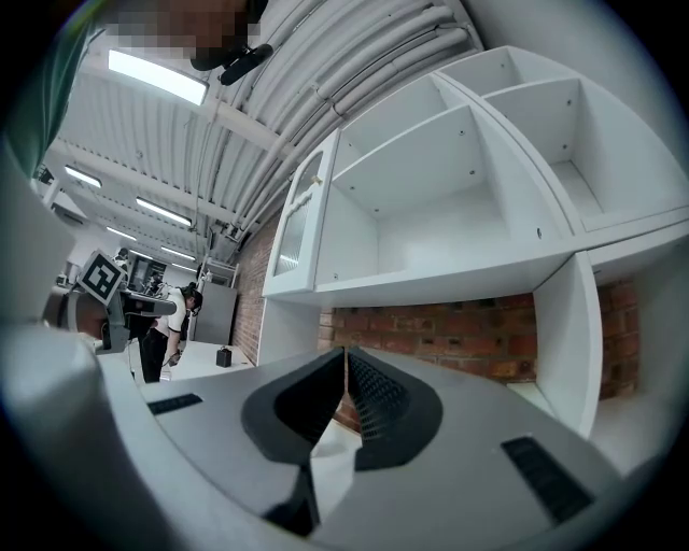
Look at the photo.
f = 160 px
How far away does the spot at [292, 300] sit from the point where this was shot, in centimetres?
around 54.2 centimetres
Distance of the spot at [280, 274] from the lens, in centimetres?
around 45.9 centimetres
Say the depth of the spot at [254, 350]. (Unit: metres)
around 1.315 metres
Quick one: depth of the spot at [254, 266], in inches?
around 80.3 inches
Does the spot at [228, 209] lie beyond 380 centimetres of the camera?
no
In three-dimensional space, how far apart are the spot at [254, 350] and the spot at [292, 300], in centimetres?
around 122.5 centimetres
